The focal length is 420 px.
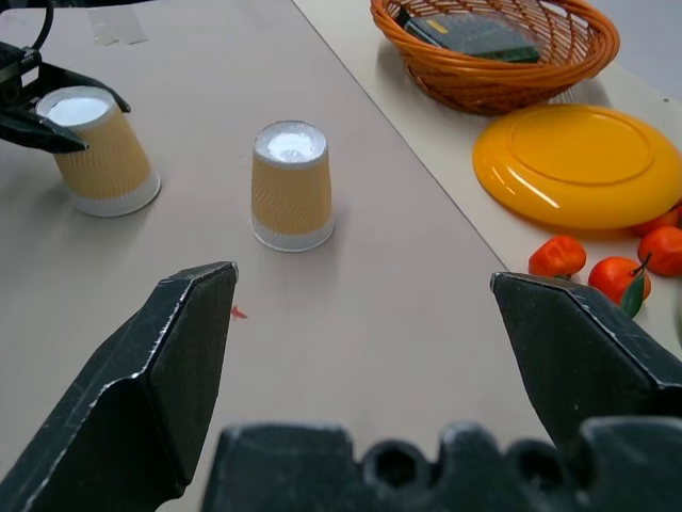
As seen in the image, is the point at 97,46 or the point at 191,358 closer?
the point at 191,358

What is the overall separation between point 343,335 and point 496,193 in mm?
208

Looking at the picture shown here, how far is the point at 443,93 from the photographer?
49.4 cm

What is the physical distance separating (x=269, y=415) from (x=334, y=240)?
6.06 inches

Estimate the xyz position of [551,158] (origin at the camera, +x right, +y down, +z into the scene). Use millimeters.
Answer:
(202, -89, 394)

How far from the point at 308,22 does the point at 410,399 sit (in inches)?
22.57

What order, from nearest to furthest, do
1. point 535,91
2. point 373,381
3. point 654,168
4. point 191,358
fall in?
point 191,358
point 373,381
point 654,168
point 535,91

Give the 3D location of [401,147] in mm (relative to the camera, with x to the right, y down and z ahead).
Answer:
(70, -112, 448)

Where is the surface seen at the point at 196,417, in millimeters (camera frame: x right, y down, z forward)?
(-24, 28, 72)

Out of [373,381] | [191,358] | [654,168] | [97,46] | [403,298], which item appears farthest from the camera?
[97,46]

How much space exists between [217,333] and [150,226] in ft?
0.985

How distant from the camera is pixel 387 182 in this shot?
411mm

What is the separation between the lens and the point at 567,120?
43.1 centimetres

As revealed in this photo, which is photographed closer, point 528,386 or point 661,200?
point 528,386

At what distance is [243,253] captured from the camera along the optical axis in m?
0.343

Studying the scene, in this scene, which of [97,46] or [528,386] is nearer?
[528,386]

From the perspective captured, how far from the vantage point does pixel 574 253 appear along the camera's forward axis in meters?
0.319

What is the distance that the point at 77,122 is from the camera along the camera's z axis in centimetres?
29.9

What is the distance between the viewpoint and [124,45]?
553 millimetres

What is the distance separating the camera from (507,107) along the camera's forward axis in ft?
1.571

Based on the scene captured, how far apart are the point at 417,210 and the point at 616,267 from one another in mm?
164

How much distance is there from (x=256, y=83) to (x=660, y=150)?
431mm

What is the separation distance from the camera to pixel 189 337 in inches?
2.74
